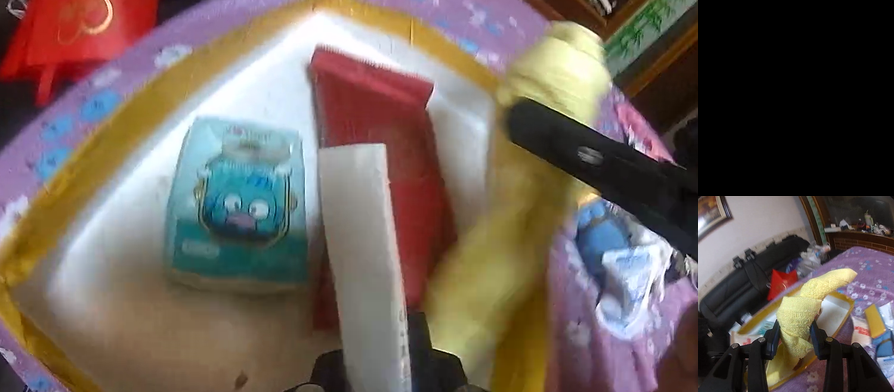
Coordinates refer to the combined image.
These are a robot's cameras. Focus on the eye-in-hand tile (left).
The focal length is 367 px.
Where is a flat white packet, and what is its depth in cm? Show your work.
Location: (365, 243)
Endpoints: (340, 332), (407, 324)
Size in the image = √((407 - 340)² + (332 - 324)²) = 67 px
Actual size ≈ 1.6 cm
Distance = focal length × actual size / size in the image = 367 × 1.6 / 67 = 8.8 cm
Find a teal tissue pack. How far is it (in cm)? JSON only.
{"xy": [237, 202], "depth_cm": 14.0}
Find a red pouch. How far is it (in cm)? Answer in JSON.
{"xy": [377, 125], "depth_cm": 20.0}
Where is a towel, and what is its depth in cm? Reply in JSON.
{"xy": [515, 221], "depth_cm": 14.0}
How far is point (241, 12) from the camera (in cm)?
22.4
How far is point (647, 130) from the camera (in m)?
0.648
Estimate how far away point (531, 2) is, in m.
1.045
